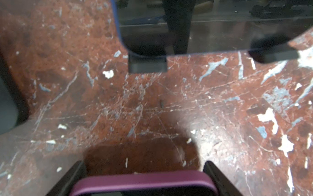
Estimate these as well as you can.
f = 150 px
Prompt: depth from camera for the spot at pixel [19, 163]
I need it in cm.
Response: 9.4cm.

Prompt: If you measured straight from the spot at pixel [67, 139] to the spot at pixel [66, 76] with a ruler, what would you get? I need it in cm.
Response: 3.7cm.

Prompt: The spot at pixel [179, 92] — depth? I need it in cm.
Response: 10.0cm.

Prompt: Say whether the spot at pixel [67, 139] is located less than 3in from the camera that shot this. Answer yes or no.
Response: No.

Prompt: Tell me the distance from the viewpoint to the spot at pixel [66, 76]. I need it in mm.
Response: 89mm.

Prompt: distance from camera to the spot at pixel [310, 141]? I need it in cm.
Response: 11.7cm.

